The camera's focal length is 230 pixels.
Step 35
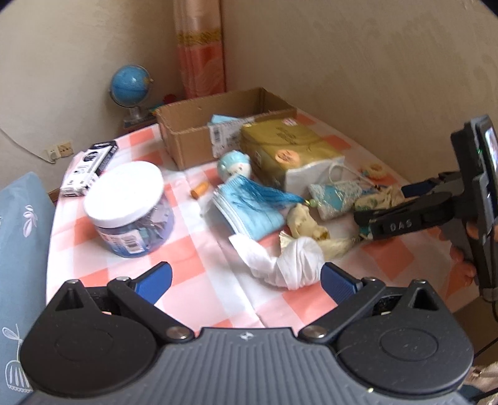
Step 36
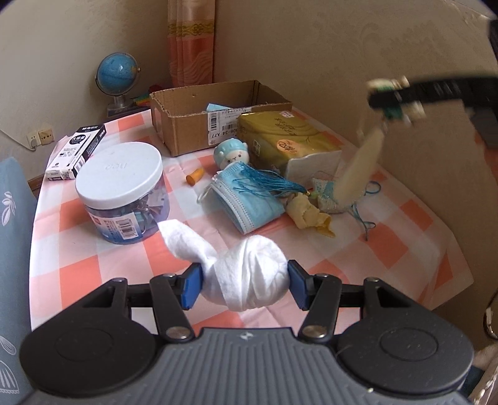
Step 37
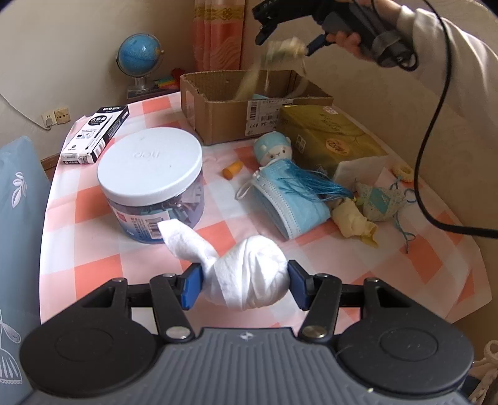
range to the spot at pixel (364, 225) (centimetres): 22
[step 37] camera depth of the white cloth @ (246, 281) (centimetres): 12
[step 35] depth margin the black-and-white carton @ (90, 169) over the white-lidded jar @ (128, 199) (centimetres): 14
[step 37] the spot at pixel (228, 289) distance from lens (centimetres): 12
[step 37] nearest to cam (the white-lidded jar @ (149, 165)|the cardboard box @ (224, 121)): white-lidded jar
